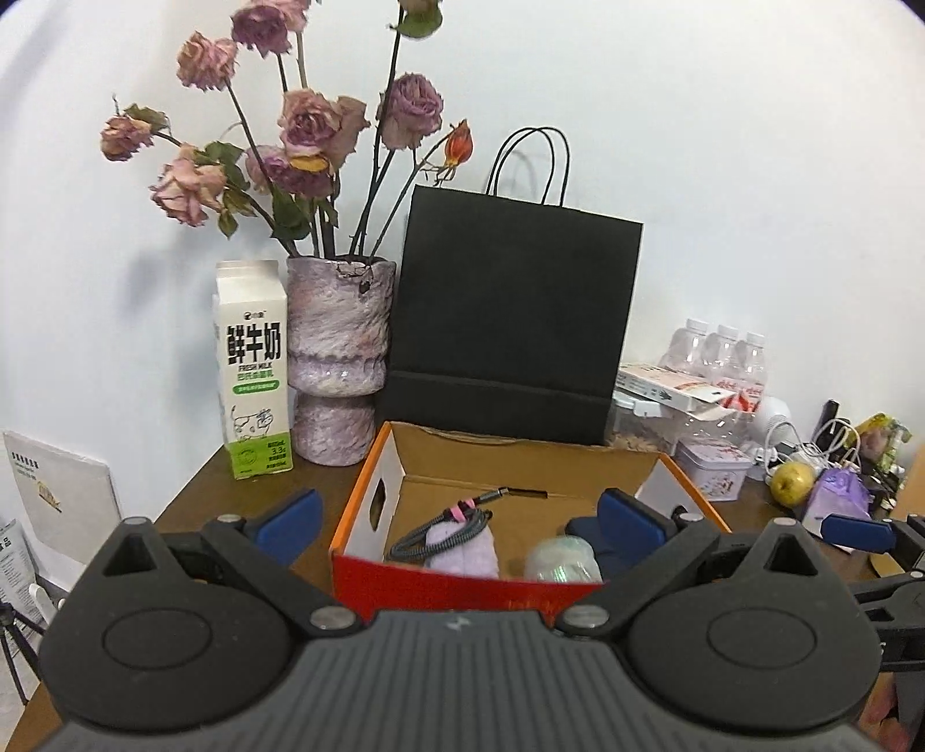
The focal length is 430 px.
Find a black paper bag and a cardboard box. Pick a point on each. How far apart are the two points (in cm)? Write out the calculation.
Black paper bag: at (512, 309), depth ≈ 44.7 cm
Cardboard box: at (415, 471), depth ≈ 48.2 cm
Difference in the image plane ≈ 20.6 cm
Depth difference = 48.2 − 44.7 = 3.5 cm
Distance = √(difference in the image plane² + depth difference²) = √(20.6² + 3.5²) = 20.9 cm
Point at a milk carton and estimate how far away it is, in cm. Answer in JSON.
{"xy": [248, 301], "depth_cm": 38.4}
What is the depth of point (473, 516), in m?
0.354
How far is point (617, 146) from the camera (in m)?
0.490
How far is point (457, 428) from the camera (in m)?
0.480
